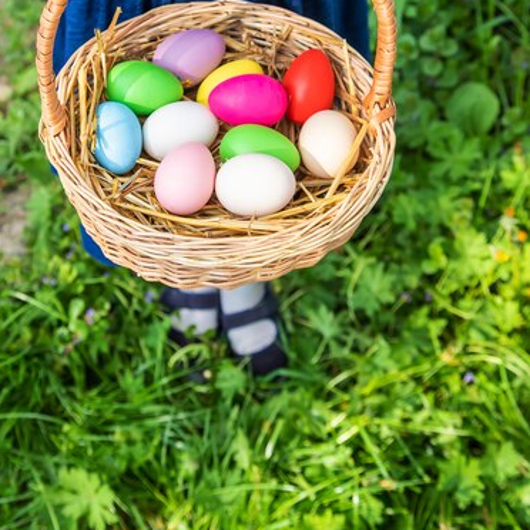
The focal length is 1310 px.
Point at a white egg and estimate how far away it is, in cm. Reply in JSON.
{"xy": [255, 184], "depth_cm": 92.9}
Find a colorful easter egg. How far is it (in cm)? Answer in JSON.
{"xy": [260, 144], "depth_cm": 96.6}
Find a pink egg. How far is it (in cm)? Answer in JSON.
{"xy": [248, 100], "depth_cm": 97.6}
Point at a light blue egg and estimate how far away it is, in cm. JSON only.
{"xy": [117, 137], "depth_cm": 95.0}
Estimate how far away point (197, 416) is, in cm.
122.6
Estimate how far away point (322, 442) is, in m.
1.207
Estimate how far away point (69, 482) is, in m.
1.155
